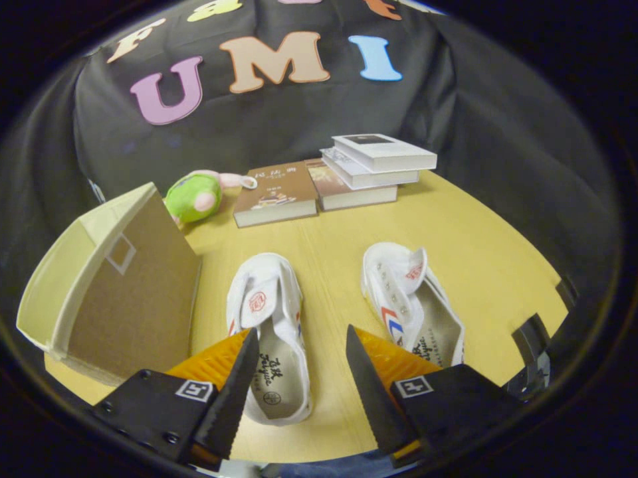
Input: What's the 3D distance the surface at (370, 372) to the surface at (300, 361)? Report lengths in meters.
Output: 0.097
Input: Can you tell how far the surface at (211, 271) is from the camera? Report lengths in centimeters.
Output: 33.0
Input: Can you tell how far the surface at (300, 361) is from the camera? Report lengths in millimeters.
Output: 159
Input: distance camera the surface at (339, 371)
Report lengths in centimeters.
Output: 19.4
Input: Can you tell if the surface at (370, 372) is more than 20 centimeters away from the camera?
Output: no
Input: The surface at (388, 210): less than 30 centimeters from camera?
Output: no
